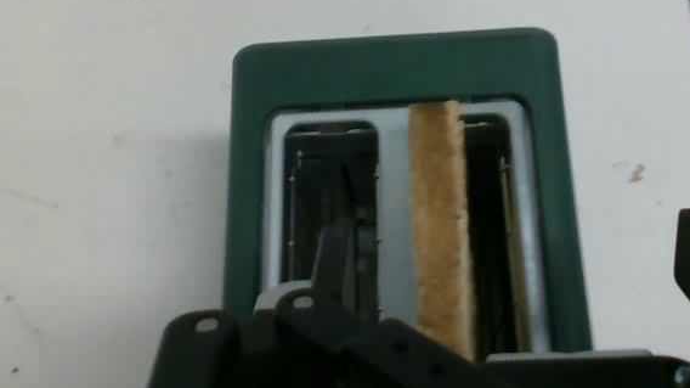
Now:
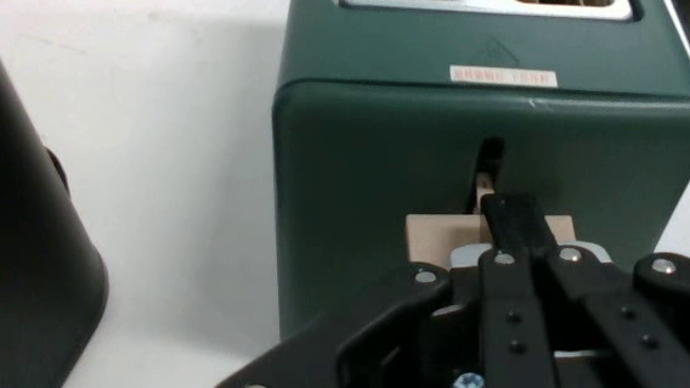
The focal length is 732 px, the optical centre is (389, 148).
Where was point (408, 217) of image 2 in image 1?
out of view
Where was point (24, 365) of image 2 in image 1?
out of view
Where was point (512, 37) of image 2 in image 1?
out of view
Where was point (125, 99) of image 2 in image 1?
[111, 269]
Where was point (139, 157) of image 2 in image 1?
[134, 348]
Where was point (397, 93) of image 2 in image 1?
out of view
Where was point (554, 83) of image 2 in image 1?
out of view
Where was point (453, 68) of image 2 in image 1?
out of view
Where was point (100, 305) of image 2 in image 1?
out of view
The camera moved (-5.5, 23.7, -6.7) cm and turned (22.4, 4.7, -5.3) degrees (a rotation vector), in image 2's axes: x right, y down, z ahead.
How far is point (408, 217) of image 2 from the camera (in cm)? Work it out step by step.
Same point in image 1: out of view, so can't triangulate
Estimated depth ~ 21.0 cm
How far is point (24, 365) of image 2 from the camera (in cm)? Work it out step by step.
Same point in image 1: out of view, so can't triangulate
Estimated depth ~ 27.2 cm
